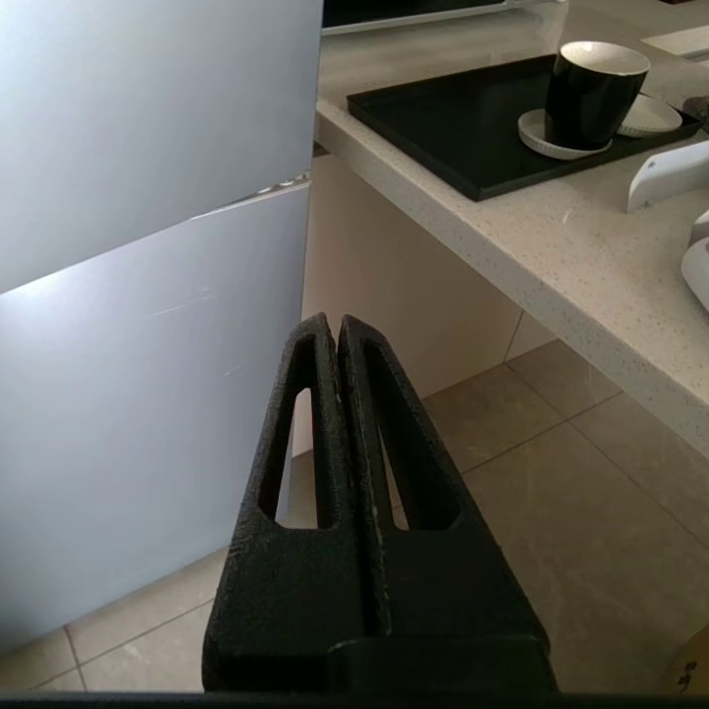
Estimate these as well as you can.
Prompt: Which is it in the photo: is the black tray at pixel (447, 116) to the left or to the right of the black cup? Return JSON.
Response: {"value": "left"}

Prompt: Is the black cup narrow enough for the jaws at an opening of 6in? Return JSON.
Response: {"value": true}

